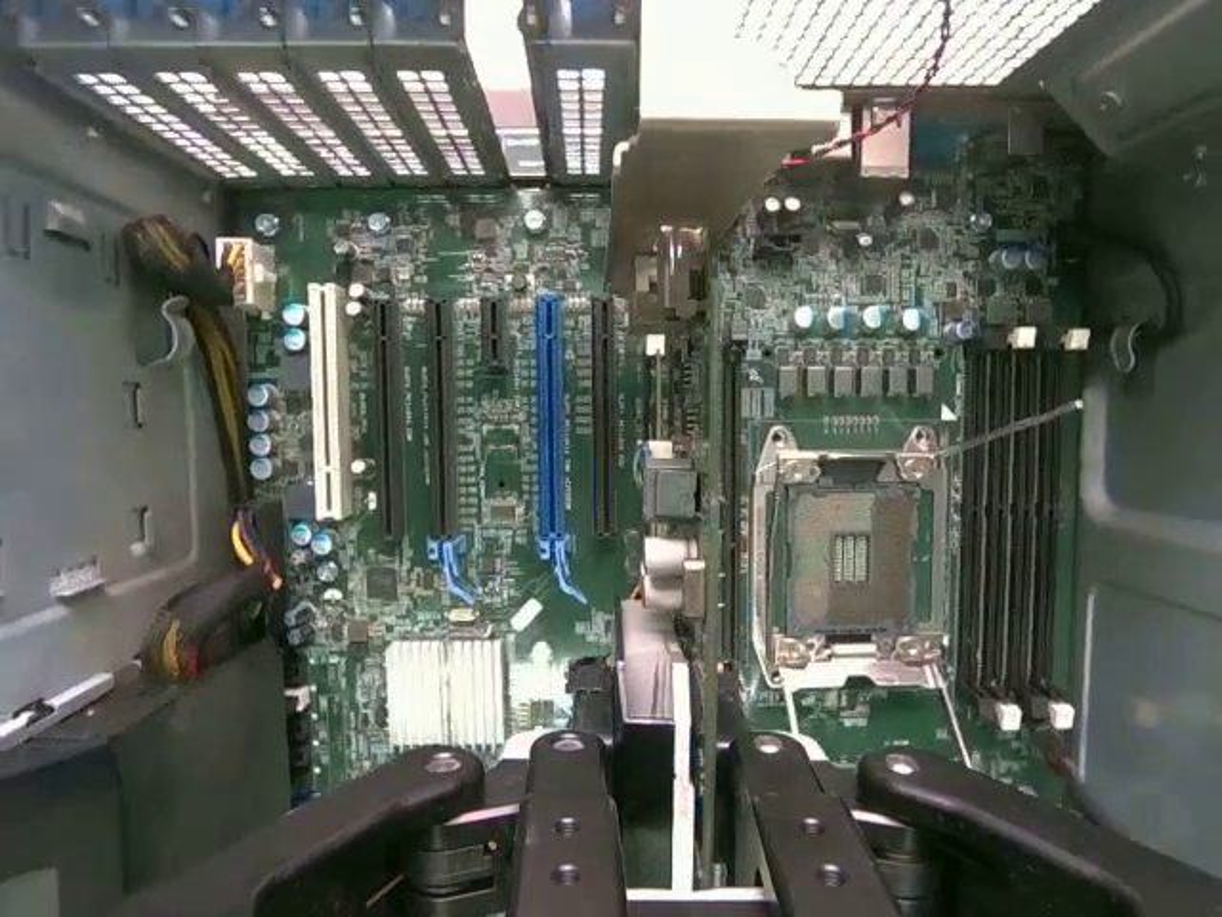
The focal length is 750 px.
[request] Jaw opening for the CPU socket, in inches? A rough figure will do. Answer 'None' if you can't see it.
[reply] 3 in
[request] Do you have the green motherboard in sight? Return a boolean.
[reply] true
